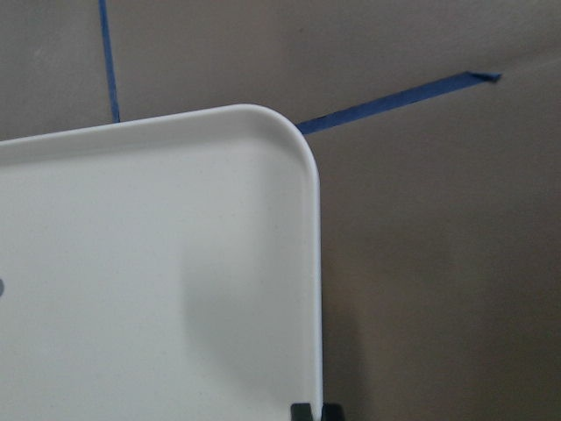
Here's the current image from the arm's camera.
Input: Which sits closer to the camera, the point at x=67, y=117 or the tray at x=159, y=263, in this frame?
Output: tray at x=159, y=263
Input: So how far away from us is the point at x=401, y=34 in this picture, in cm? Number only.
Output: 27.6
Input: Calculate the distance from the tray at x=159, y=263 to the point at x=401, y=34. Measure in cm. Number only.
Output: 21.7
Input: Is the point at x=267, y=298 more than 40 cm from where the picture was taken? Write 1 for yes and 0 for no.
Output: 0
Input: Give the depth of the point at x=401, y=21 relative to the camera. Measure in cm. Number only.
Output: 27.7
